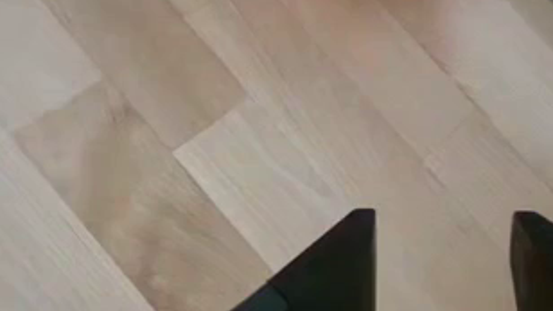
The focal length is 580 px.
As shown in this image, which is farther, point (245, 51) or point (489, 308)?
point (245, 51)

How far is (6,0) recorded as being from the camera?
0.993 ft

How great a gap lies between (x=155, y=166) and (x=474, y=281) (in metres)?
0.164

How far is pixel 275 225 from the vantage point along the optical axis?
280 millimetres

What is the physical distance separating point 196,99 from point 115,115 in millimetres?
37

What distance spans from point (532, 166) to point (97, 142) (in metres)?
0.224

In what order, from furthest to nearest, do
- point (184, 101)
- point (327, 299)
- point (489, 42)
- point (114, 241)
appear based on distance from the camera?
1. point (489, 42)
2. point (184, 101)
3. point (114, 241)
4. point (327, 299)

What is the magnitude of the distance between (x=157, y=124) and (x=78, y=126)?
3.4 centimetres

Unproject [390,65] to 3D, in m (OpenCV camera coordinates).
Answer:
(0.064, -0.050, 0.316)

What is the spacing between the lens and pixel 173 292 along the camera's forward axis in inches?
10.44

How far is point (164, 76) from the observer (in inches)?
11.76

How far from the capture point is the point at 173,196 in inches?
11.00

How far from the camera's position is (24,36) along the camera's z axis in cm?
29.7

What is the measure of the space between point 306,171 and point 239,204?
36mm

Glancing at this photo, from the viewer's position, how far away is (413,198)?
0.292m

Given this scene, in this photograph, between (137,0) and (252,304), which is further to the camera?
(137,0)

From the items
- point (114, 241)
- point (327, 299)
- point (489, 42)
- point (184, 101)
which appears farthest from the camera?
point (489, 42)

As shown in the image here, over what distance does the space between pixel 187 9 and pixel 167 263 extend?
13.0 cm

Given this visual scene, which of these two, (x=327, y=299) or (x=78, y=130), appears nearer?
(x=327, y=299)

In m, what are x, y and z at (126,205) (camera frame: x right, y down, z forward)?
(-0.065, 0.022, 0.276)

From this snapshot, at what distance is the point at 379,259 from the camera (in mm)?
279

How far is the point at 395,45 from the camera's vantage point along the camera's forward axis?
0.321m

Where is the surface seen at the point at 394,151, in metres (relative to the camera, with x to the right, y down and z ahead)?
(0.062, -0.002, 0.299)
